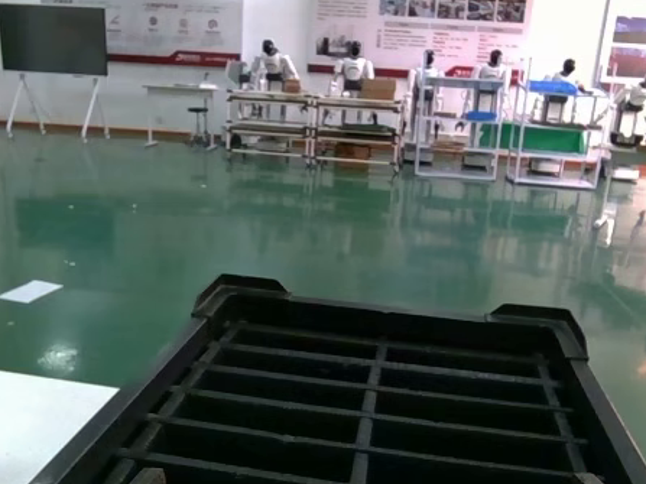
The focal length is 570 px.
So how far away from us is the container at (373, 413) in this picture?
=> 1.4 feet
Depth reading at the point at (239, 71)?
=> 20.7 feet
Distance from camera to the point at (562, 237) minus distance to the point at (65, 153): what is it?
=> -6.5 feet
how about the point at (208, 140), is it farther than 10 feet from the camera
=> yes
